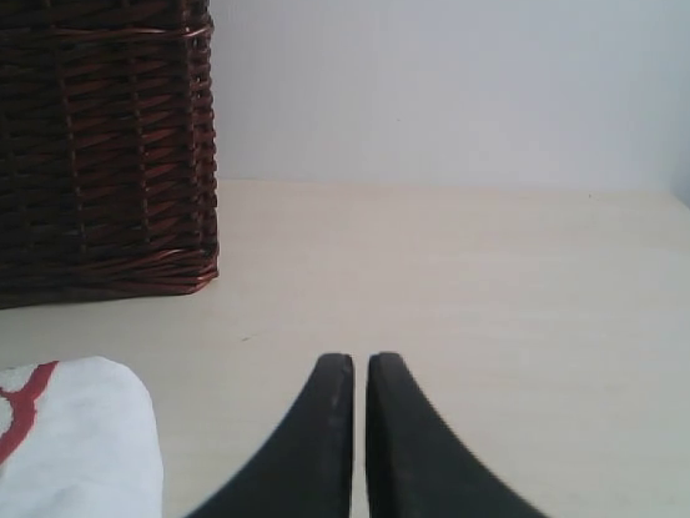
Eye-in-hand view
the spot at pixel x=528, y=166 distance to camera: 72.4 cm
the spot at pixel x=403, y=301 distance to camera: 50.8 cm
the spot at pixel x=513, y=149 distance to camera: 71.3 cm
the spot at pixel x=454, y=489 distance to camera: 7.4 cm
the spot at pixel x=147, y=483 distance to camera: 33.4 cm
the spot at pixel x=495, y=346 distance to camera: 46.4 cm
